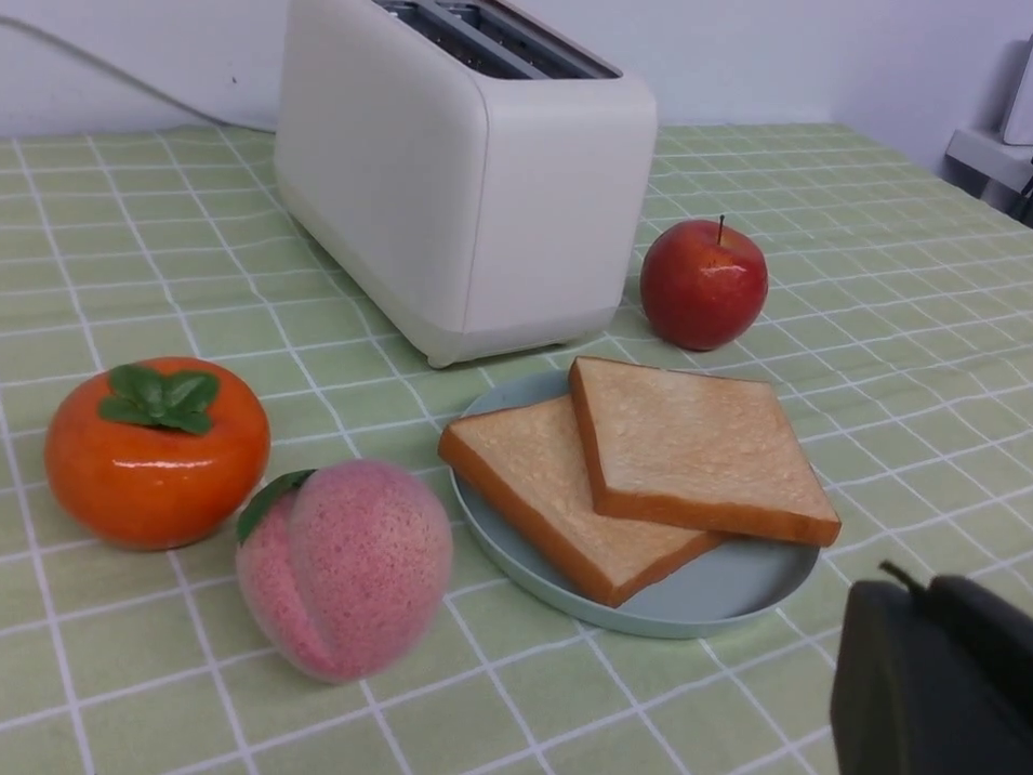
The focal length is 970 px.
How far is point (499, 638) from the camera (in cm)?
40.2
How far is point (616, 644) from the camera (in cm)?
41.2
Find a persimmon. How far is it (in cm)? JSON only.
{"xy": [159, 434], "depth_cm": 37.8}
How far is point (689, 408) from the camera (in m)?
0.50
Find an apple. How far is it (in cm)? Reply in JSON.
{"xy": [702, 285], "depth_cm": 59.1}
